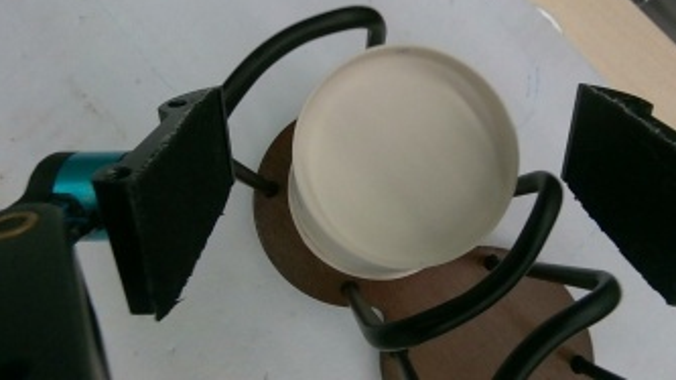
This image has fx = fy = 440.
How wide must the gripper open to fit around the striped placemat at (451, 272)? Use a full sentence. I'd need a view that shows the striped placemat, and this one doesn't.
